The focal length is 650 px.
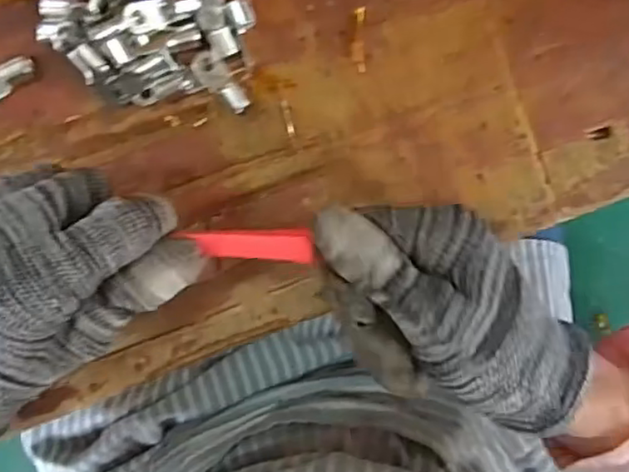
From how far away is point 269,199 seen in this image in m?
0.31

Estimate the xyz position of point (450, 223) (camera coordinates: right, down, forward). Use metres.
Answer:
(0.049, -0.005, 0.236)

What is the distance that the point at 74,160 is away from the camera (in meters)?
0.30

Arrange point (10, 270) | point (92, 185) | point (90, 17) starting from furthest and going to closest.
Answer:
point (90, 17) > point (92, 185) > point (10, 270)

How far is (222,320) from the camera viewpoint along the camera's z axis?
0.31 meters

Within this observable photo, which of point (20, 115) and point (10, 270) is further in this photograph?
point (20, 115)

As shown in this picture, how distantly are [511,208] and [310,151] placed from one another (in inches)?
3.96

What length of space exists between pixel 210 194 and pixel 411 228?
0.11 m

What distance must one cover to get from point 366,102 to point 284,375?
194 mm

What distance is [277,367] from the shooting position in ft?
1.37

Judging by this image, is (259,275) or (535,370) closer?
(535,370)

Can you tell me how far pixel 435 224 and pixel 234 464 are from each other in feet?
0.65

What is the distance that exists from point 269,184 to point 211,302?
63 mm

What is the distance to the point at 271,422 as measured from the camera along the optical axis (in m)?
0.36

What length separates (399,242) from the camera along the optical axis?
0.778 feet

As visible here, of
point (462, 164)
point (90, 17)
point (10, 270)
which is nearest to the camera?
point (10, 270)

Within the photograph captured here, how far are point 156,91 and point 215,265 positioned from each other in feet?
0.28

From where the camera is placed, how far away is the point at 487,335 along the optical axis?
0.746 feet

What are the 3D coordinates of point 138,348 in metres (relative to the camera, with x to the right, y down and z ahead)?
(-0.084, 0.053, 0.307)

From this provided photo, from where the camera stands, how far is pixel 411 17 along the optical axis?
30.6 centimetres

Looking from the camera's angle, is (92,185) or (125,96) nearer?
(92,185)

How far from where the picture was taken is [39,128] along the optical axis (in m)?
0.30

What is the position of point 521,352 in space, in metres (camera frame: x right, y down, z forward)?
(0.073, 0.041, 0.232)
